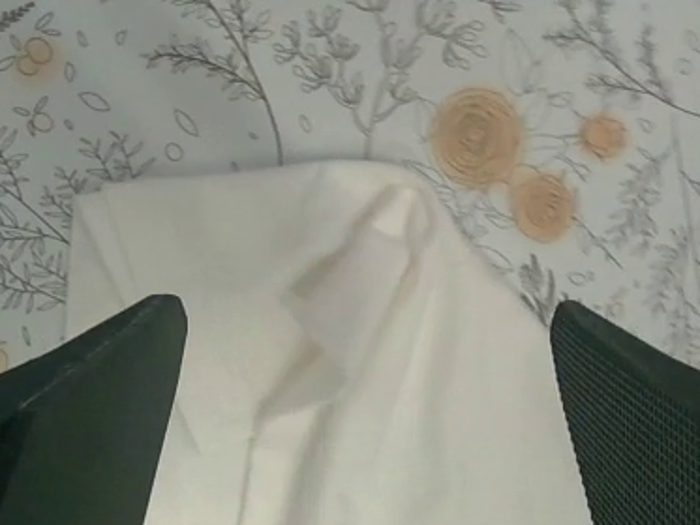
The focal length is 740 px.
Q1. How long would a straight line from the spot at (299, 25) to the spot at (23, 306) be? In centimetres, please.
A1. 14.0 cm

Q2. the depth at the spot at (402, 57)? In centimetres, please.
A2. 27.6 cm

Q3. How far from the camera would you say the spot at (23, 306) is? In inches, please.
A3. 10.3 in

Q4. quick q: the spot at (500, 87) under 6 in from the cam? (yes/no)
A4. No

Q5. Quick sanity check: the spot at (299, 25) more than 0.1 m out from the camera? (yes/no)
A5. Yes

